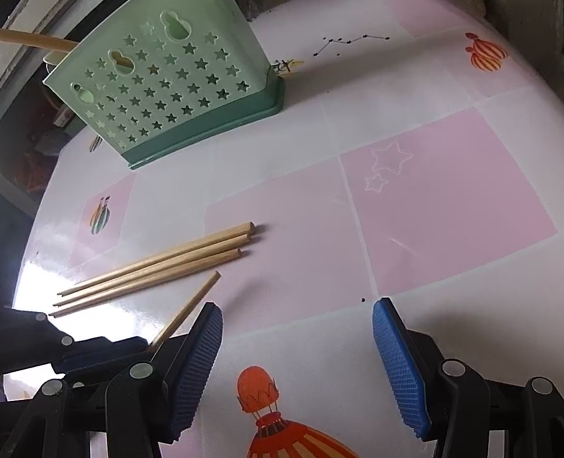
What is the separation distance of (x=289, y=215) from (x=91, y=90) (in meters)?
0.213

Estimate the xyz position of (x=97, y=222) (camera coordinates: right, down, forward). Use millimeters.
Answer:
(-196, -7, 294)

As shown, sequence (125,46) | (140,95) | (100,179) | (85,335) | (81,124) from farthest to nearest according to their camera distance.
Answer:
(81,124) → (100,179) → (140,95) → (85,335) → (125,46)

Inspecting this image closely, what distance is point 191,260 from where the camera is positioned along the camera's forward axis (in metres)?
0.195

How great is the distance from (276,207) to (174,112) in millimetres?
140

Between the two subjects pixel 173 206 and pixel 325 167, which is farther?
pixel 173 206

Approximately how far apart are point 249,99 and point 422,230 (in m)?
0.171

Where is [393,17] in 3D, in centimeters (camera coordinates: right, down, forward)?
(10.8, -21.3, 25.1)

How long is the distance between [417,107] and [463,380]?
17.2cm

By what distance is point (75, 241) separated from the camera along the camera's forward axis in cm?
29.9

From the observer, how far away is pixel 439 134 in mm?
164

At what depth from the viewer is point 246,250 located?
0.183 meters

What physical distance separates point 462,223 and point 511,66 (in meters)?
0.143

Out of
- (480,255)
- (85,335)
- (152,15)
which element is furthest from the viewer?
(85,335)

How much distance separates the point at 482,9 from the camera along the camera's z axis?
0.355 meters

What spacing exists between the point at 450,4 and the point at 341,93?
18.1 centimetres

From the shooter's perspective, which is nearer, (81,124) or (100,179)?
(100,179)

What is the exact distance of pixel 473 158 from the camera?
14.7 centimetres

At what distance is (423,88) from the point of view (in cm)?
18.8

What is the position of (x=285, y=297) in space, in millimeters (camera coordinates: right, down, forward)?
(2, 34, 156)

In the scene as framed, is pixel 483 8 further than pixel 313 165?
Yes

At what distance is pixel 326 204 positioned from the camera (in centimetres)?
17.5

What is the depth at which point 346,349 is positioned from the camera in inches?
5.07
